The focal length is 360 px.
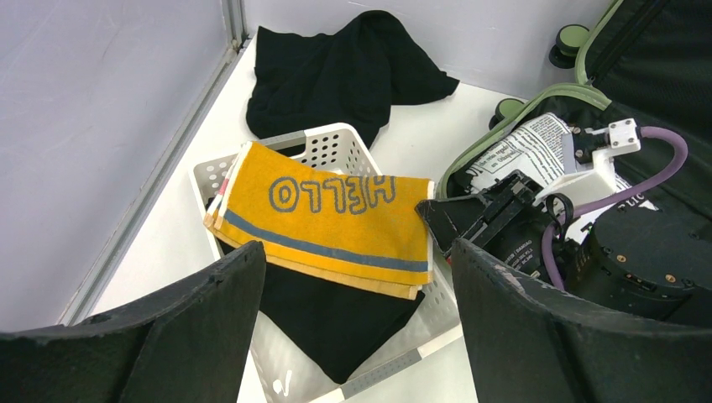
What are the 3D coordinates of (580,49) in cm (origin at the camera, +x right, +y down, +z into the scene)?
(34.9, -24.4, 57.4)

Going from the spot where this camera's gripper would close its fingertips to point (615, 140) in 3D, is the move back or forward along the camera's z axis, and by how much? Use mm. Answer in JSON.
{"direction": "forward", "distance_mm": 107}

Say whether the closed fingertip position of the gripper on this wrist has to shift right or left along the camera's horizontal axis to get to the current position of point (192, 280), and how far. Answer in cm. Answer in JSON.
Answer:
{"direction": "left", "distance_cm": 4.5}

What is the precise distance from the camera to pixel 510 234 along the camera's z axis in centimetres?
29.5

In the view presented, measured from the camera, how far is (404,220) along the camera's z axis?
15.72 inches

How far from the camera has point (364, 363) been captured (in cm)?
40.4

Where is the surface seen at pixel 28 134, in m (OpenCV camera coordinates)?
(-0.308, -0.063, 0.331)

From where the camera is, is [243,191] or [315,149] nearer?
[243,191]

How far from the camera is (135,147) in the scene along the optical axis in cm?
49.4

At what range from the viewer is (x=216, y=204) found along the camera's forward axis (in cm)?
37.5

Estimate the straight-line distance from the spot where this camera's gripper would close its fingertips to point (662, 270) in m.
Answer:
0.161

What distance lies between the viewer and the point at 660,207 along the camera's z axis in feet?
1.800

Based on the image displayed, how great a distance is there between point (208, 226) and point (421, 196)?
8.83 inches

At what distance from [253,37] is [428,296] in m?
0.566

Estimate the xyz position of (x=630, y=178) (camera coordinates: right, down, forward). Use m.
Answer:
(0.426, -0.039, 0.568)

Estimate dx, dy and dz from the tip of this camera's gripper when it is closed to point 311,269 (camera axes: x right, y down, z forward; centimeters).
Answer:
(-5.4, 5.5, 25.4)

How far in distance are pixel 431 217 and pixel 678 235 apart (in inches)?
7.94

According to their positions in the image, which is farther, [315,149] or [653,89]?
[653,89]

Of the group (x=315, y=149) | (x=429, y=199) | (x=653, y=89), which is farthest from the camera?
(x=653, y=89)

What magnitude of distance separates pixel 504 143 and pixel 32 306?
1.918ft

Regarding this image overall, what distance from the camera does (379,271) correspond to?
0.399m

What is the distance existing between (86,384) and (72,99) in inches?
17.00

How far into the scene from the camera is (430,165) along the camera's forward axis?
0.577m

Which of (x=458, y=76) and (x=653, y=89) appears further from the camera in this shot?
(x=458, y=76)

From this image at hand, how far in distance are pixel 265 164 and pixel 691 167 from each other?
23.72 inches

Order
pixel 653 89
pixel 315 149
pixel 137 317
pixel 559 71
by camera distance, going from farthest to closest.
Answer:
pixel 559 71 → pixel 653 89 → pixel 315 149 → pixel 137 317

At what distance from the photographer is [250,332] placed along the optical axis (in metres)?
0.130
